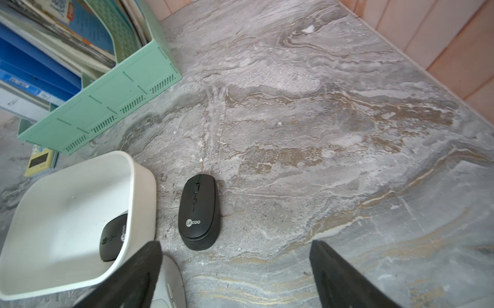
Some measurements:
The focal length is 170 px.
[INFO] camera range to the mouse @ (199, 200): 25 centimetres
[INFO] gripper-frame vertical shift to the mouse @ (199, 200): down: 8 centimetres
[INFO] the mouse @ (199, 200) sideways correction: left: 5 centimetres
